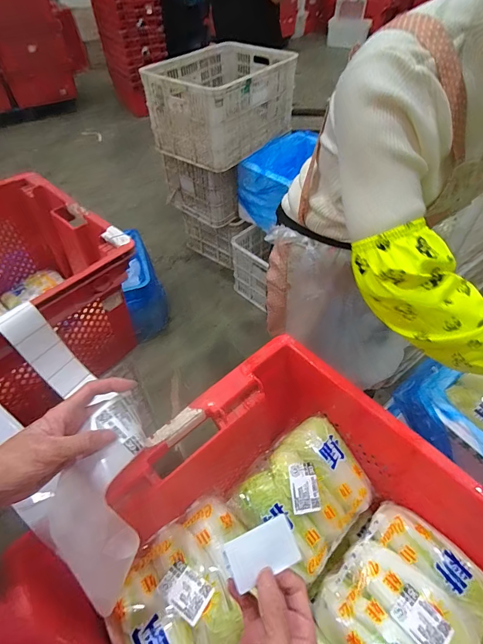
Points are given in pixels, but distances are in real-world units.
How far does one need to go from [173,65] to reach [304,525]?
5.784ft

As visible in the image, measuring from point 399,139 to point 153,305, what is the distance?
4.229ft

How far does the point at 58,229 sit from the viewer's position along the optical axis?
0.797 metres

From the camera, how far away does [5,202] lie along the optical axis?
84.8 cm

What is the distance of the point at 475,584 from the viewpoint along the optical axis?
0.422 metres

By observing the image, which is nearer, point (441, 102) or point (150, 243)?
point (441, 102)

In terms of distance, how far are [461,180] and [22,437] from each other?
1.967 ft

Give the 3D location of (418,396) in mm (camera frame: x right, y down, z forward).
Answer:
(321, 133, 627)

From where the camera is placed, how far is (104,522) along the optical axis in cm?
37.1

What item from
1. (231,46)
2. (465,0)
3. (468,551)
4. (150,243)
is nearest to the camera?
(465,0)

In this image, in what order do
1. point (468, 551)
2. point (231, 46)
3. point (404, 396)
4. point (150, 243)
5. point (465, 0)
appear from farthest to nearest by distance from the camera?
point (150, 243) > point (231, 46) > point (404, 396) > point (468, 551) > point (465, 0)

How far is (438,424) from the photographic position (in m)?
0.604

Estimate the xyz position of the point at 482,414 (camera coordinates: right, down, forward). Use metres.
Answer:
(0.408, 0.155, 0.585)

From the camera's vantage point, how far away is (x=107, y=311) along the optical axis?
75.3 cm

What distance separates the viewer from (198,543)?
0.455 meters

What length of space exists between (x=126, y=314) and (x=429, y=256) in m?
0.629

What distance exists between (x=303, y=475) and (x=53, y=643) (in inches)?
12.17

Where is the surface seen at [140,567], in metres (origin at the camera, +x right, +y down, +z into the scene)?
(-0.123, 0.299, 0.442)

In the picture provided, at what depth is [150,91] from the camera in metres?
1.382

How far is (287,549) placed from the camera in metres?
0.308

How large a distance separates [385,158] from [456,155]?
0.122m

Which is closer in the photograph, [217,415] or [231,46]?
[217,415]

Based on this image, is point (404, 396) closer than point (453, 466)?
No
